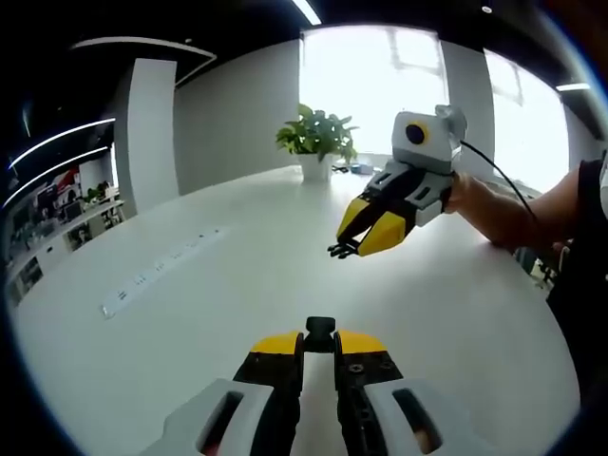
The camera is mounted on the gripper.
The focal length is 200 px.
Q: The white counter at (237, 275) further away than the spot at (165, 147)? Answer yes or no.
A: no
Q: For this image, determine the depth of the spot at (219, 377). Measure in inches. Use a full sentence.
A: The camera is separated from the spot at (219, 377) by 4.7 in.
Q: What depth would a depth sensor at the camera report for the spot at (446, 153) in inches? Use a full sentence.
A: From where the picture was taken, the spot at (446, 153) is about 6.3 in away.
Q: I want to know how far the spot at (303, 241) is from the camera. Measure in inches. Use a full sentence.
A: The spot at (303, 241) sits 13.2 in from the camera.
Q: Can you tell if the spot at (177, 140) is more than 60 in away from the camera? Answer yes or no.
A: yes
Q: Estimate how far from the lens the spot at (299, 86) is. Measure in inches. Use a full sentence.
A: The range from the camera to the spot at (299, 86) is 73.7 in.
